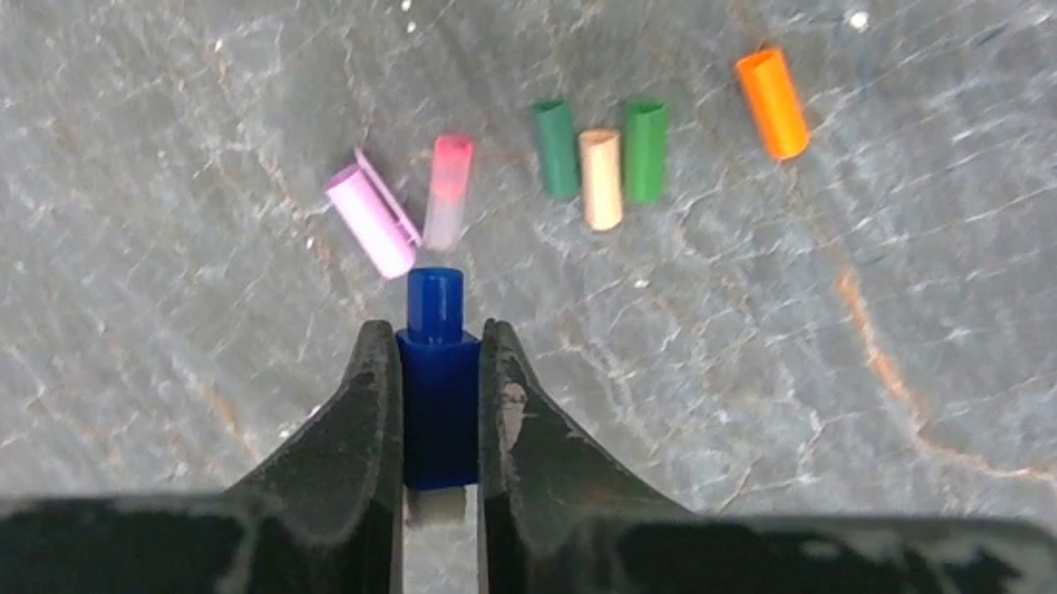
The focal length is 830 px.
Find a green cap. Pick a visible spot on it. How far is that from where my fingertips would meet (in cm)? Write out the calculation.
Where the fingertips would meet: pixel (448, 336), depth ≈ 14.9 cm
Green cap: pixel (646, 110), depth ≈ 25.2 cm
Ahead = object depth - fingertip depth = 25.2 - 14.9 = 10.3 cm
Right of the fingertips ≈ 5.9 cm
Down from the fingertips ≈ -5.6 cm
Distance = √(ahead² + right² + down²) = √(10.3² + 5.9² + (-5.6)²) = 13.1 cm
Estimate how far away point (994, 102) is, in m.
0.227
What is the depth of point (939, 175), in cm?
24.0
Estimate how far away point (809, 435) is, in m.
0.294
